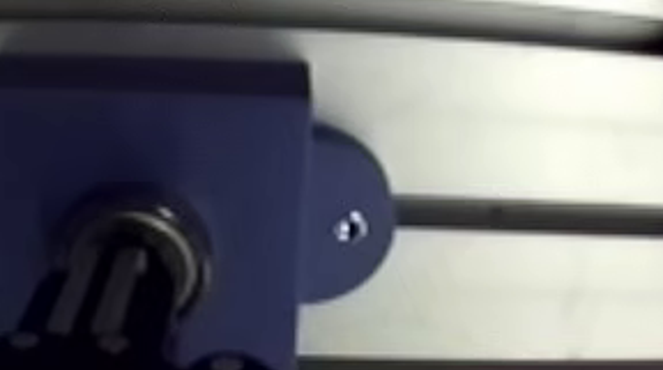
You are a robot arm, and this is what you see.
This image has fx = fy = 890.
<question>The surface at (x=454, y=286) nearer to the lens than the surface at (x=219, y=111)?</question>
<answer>No</answer>
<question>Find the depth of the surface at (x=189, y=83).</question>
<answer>I'd say 18.7 centimetres.</answer>
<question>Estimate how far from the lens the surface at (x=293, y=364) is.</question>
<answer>It's roughly 20.9 centimetres from the lens.</answer>
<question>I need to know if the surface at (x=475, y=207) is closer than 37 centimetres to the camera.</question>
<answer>Yes</answer>
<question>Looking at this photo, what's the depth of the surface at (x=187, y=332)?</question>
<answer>Around 20.2 centimetres.</answer>
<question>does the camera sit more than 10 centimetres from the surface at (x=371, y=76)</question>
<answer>Yes</answer>
